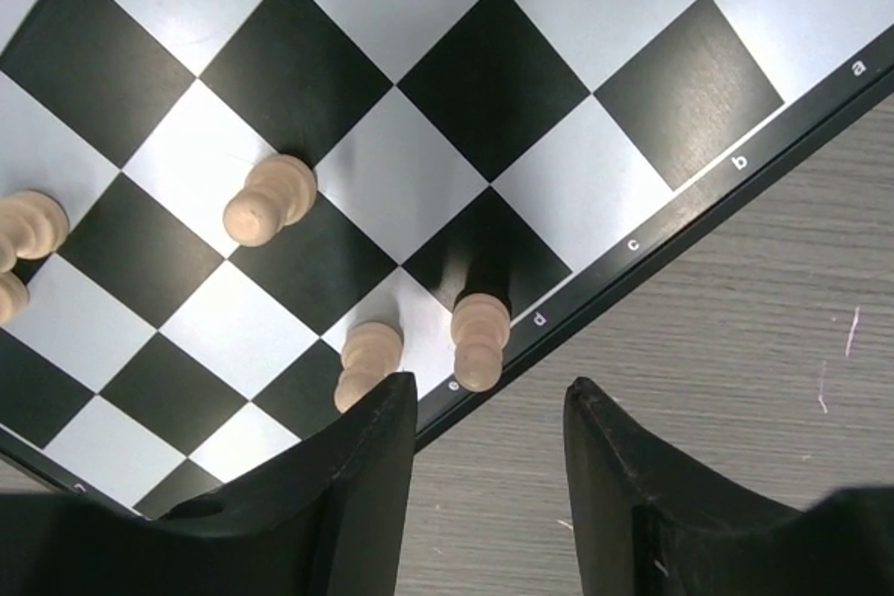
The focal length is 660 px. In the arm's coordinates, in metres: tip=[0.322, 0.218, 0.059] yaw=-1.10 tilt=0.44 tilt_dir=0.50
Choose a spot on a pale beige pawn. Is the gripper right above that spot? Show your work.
Pale beige pawn: at (23, 233)
Going straight down, the gripper lands at: (485, 382)
Gap right in the image ≈ -0.108 m
Gap up in the image ≈ 0.032 m
Image right, in the arm's axes = (cos(yaw), sin(yaw)) = (cos(-1.10), sin(-1.10)) = (0.454, -0.891)
Image up, in the arm's axes = (-sin(yaw), cos(yaw)) = (0.891, 0.454)
Move = gap right × image right + gap up × image up = -0.108 × (0.454, -0.891) + 0.032 × (0.891, 0.454) = (-0.021, 0.111) m
New position = tip + move = (0.322, 0.218) + (-0.021, 0.111) = (0.301, 0.329) m
Distance to move = √((-0.021)² + 0.111²) = 0.113 m
Lined up (within 0.02 m)? 0.113 ≥ 0.02, so no
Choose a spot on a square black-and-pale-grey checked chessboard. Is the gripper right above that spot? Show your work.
Square black-and-pale-grey checked chessboard: at (531, 97)
Going straight down, the gripper lands at: (485, 382)
Gap right in the image ≈ 0.011 m
Gap up in the image ≈ 0.061 m
Image right, in the arm's axes = (cos(yaw), sin(yaw)) = (cos(-1.10), sin(-1.10)) = (0.454, -0.891)
Image up, in the arm's axes = (-sin(yaw), cos(yaw)) = (0.891, 0.454)
Move = gap right × image right + gap up × image up = 0.011 × (0.454, -0.891) + 0.061 × (0.891, 0.454) = (0.059, 0.018) m
New position = tip + move = (0.322, 0.218) + (0.059, 0.018) = (0.381, 0.236) m
Distance to move = √(0.059² + 0.018²) = 0.062 m
Lined up (within 0.02 m)? 0.062 ≥ 0.02, so no
